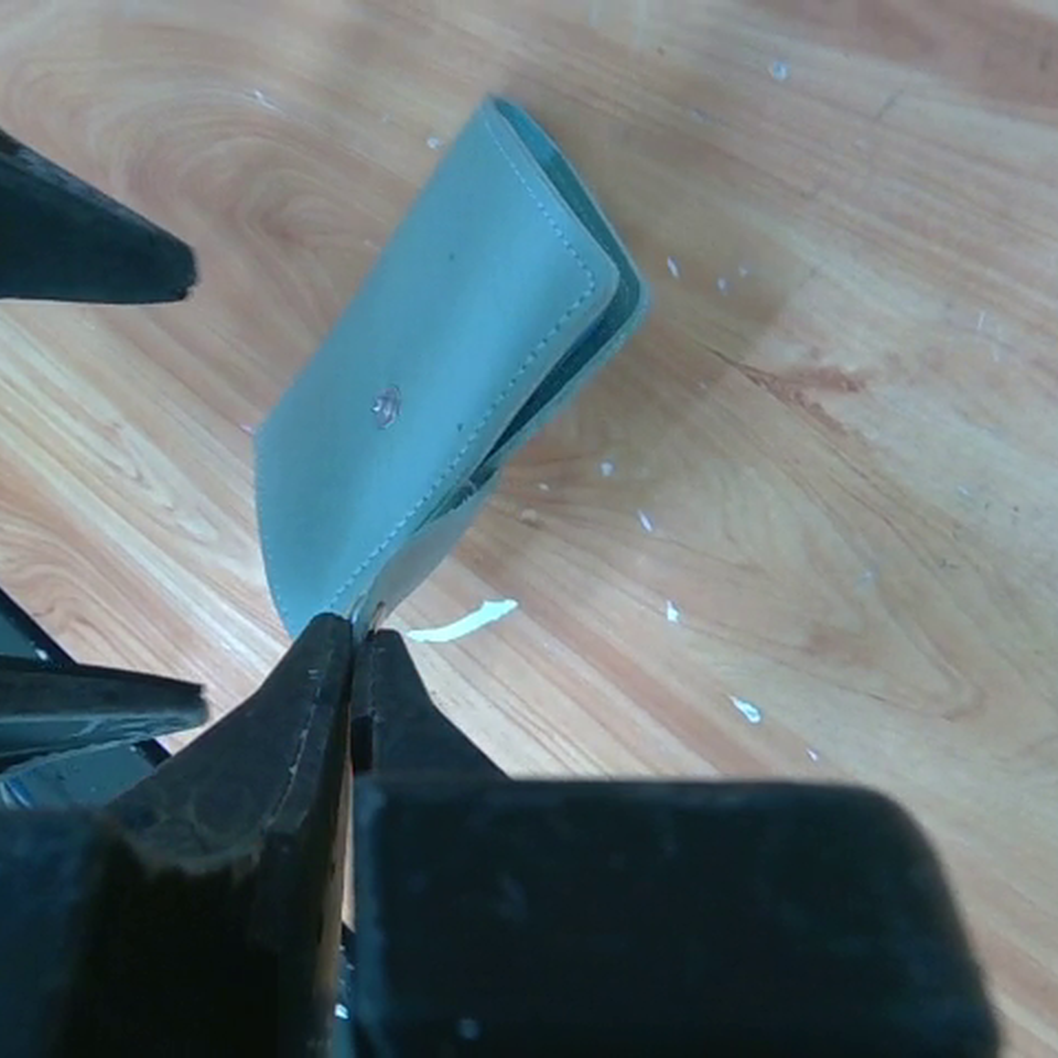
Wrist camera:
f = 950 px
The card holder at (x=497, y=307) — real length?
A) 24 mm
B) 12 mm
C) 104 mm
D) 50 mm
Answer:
C
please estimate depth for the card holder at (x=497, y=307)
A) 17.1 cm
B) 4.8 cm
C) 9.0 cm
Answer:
A
